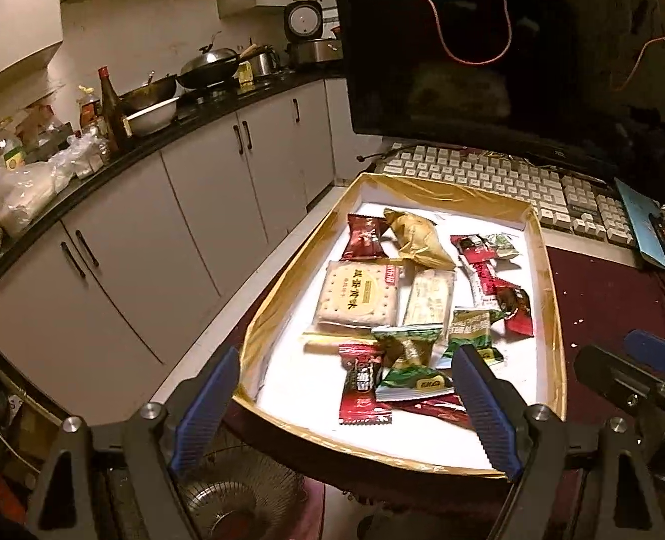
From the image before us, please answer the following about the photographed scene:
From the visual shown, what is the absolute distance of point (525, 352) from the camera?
0.217 metres

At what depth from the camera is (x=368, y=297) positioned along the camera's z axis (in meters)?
0.257

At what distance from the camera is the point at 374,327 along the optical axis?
239mm

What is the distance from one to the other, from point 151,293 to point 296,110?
1.066m

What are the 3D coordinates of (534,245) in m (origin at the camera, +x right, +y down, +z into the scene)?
(0.220, -0.026, 0.282)

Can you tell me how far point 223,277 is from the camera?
120.3cm

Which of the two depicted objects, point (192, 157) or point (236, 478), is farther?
point (192, 157)

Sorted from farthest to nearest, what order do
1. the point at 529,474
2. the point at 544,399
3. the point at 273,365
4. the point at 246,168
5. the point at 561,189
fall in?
the point at 246,168
the point at 561,189
the point at 273,365
the point at 544,399
the point at 529,474

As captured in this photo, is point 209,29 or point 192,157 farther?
point 209,29

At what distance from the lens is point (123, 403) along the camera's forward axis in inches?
31.72

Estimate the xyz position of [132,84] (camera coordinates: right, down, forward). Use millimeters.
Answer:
(-908, -826, 974)

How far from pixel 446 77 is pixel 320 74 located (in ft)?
4.375

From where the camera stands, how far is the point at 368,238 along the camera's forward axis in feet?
0.990

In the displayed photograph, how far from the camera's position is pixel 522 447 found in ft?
0.185

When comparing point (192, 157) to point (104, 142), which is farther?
point (192, 157)

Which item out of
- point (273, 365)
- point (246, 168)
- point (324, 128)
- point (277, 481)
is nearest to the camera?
point (273, 365)

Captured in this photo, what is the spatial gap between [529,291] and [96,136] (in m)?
1.045

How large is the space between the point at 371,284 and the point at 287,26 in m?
1.848

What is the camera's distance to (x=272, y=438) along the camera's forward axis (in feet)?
0.653

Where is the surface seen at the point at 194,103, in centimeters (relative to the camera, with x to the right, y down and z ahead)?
(-56.2, -66.9, 102.3)

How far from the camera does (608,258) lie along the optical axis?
0.943ft

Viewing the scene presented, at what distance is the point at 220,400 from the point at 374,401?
0.451 ft

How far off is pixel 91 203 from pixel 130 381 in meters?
0.594
